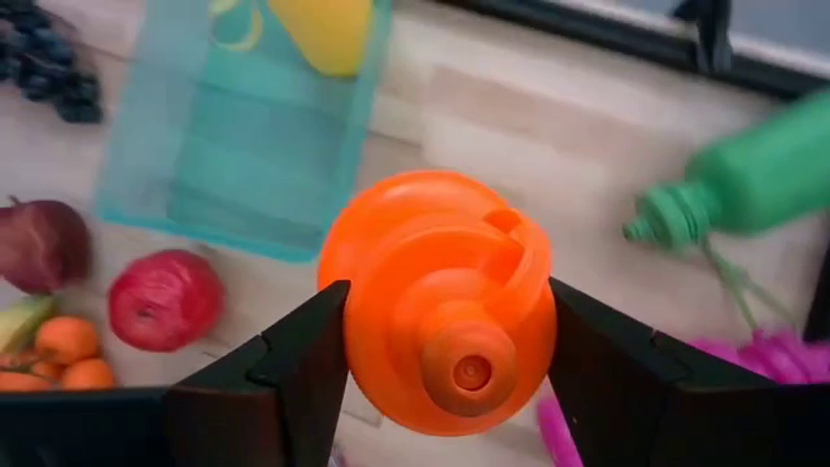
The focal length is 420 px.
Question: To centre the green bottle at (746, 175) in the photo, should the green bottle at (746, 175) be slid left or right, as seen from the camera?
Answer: left

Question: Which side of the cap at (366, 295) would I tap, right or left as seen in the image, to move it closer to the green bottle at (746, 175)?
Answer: left

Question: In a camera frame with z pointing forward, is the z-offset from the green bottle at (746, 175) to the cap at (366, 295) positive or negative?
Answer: negative

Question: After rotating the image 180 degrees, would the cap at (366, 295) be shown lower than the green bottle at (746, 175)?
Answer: no

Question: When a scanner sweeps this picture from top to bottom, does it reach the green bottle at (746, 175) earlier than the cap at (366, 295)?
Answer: yes

